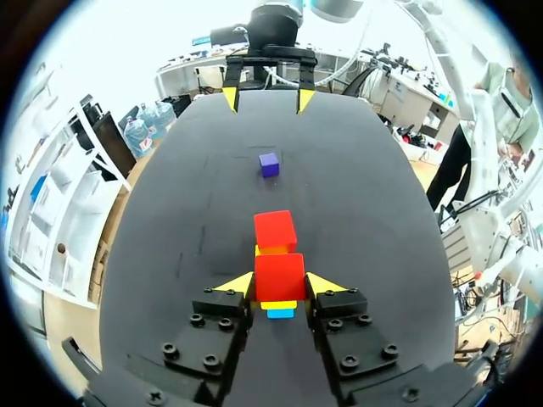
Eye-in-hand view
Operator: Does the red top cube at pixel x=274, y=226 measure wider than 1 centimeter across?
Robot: Yes
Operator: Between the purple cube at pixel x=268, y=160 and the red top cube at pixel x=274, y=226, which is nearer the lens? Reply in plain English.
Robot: For the red top cube at pixel x=274, y=226 versus the purple cube at pixel x=268, y=160, closer to the camera is the red top cube.
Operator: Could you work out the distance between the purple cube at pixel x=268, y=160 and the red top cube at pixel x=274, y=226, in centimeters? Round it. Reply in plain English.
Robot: The real-world distance between the purple cube at pixel x=268, y=160 and the red top cube at pixel x=274, y=226 is approximately 19 centimeters.
